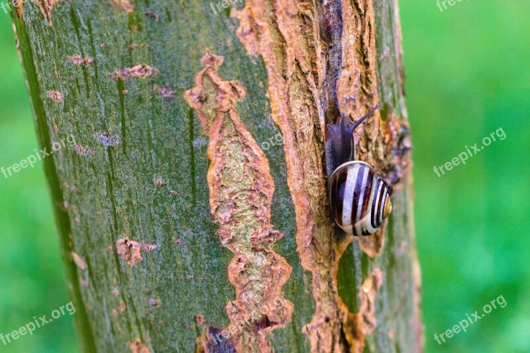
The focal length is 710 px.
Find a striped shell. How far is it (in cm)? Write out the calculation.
Pixel: (358, 198)
Edge pixels: (348, 161), (368, 234)
Span in the image = √((368 - 348)² + (234 - 161)²) = 76 px
Real span ≈ 2.0 cm
Distance from the camera = focal length × real span / span in the image = 710 × 2.0 / 76 = 18.7 cm
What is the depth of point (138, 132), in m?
0.16
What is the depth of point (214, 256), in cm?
17.2
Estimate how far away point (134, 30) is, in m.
0.15
